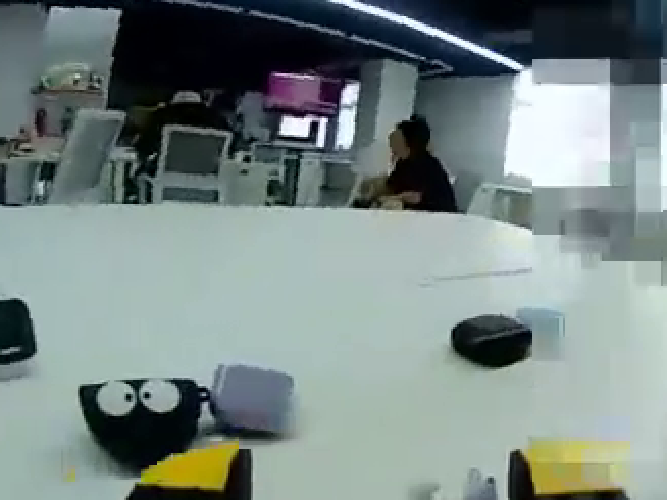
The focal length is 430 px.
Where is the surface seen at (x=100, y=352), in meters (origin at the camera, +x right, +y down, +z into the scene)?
(-0.166, 0.071, 0.268)

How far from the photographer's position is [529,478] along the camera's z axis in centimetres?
8.0

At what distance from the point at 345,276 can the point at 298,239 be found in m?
0.197

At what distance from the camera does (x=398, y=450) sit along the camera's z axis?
8.19 inches

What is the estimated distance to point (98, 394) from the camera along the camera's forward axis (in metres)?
0.173

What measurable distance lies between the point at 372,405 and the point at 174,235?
0.484 metres

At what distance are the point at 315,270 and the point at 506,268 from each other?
0.318 meters

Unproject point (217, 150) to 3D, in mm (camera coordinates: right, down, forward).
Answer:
(-708, -595, 2483)

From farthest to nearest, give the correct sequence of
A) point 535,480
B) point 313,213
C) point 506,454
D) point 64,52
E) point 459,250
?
point 64,52 > point 313,213 > point 459,250 > point 506,454 > point 535,480

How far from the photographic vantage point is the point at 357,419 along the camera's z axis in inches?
9.26

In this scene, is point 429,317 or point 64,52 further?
point 64,52

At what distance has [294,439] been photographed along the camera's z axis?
212 mm

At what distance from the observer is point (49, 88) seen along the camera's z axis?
289.2 cm

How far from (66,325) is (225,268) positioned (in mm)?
226

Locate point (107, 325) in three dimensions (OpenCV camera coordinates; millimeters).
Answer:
(-184, 60, 310)

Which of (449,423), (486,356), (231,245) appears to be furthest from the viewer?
(231,245)

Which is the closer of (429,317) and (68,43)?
(429,317)

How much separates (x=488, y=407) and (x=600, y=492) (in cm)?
19.5

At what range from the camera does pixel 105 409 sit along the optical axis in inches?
6.57

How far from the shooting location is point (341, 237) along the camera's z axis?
74.9 cm

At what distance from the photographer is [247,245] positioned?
2.049 ft

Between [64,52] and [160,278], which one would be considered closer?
[160,278]

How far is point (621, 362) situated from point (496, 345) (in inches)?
5.45
